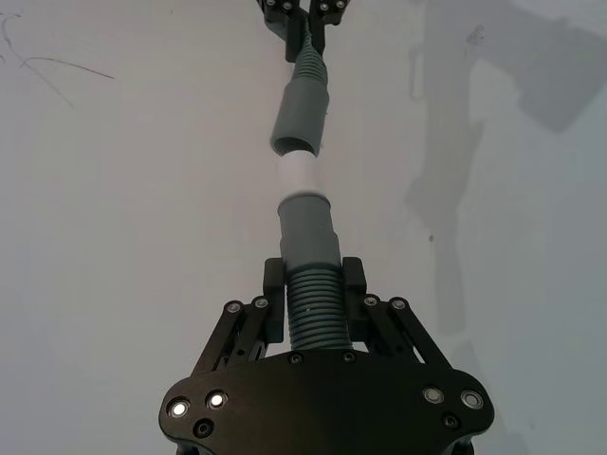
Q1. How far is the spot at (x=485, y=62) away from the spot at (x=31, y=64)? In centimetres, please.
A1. Roughly 39.6 centimetres

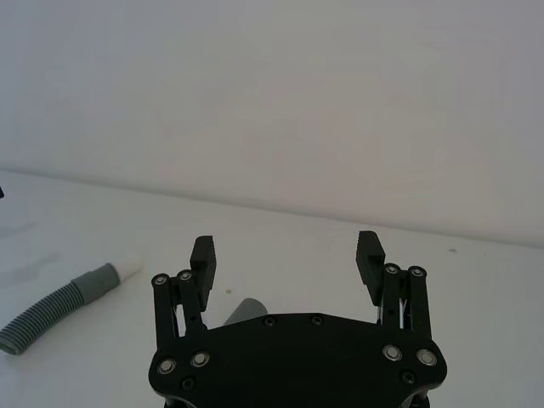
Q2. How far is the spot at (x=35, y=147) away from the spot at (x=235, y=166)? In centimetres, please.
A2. Roughly 34.0 centimetres

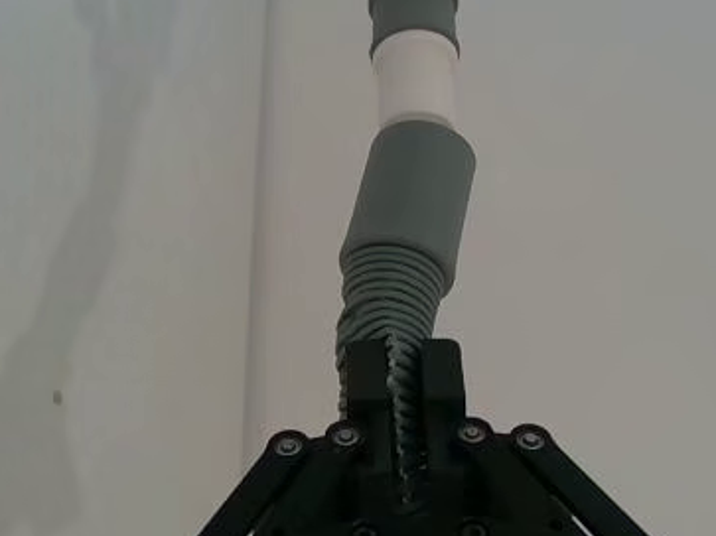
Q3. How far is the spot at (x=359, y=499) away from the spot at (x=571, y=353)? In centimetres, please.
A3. Roughly 27.6 centimetres

